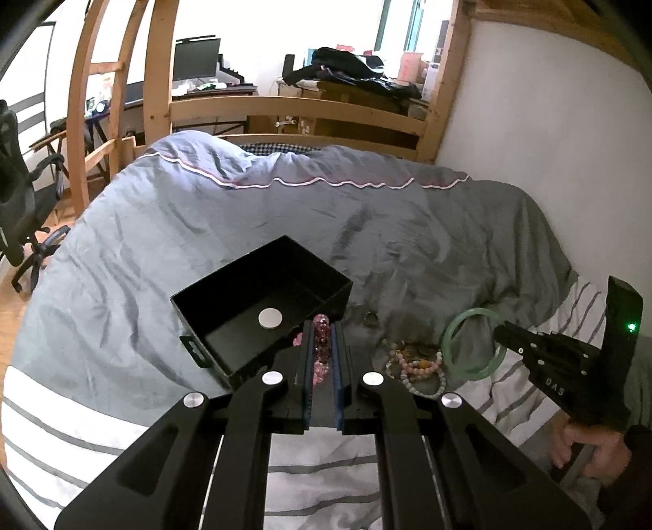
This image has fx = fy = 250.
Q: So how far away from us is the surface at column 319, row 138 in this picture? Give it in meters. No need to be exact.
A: That's 0.82 meters.
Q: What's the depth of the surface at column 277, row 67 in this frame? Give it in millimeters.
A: 1417 millimeters.
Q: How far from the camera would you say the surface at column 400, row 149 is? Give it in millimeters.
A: It's about 940 millimeters away.
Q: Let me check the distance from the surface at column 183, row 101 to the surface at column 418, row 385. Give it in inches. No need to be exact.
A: Approximately 37 inches.
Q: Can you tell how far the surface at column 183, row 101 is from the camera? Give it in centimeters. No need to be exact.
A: Looks like 58 centimeters.
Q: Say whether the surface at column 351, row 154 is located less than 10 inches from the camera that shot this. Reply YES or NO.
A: NO
